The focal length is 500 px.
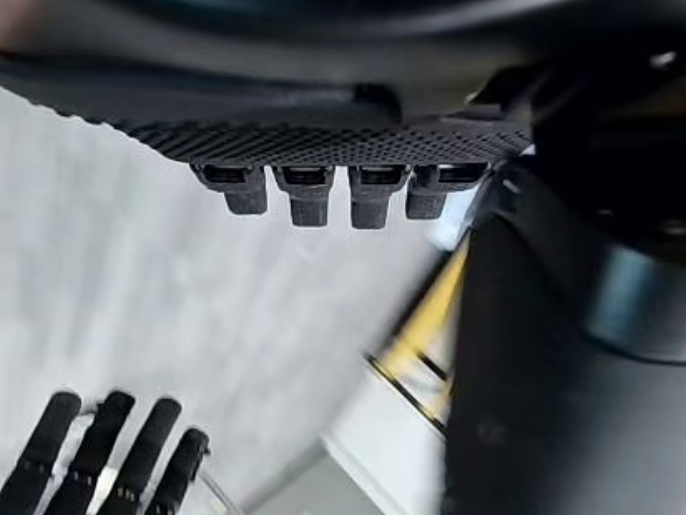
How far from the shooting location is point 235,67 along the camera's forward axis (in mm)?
62

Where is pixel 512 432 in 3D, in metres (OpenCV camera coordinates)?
(0.031, 0.032, 0.090)

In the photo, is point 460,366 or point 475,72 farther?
point 460,366

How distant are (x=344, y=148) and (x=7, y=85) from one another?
1.92 inches

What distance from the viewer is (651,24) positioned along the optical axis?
0.052 meters

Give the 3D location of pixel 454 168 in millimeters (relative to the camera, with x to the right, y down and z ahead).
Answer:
(27, -21, 119)

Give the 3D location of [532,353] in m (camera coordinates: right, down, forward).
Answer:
(0.032, 0.016, 0.084)

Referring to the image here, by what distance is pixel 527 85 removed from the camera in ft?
0.206

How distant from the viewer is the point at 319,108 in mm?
71

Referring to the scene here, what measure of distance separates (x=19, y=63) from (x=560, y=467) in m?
0.101

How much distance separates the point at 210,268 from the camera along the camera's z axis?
4.120ft

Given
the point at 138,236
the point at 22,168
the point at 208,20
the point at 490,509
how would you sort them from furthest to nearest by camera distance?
the point at 138,236 > the point at 22,168 > the point at 490,509 > the point at 208,20

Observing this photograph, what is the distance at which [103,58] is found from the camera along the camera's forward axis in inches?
2.38

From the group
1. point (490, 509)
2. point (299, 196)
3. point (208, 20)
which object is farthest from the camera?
point (299, 196)

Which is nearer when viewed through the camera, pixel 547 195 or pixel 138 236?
pixel 547 195

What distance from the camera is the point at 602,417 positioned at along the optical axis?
0.080m

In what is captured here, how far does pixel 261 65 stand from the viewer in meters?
0.062

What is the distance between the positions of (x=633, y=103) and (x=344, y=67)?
0.123 feet

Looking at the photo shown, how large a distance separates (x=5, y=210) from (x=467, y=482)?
0.902 m

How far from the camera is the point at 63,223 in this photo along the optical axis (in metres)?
0.881

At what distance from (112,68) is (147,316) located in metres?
1.230

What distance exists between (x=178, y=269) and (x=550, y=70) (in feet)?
3.863

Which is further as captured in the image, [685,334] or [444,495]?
[444,495]
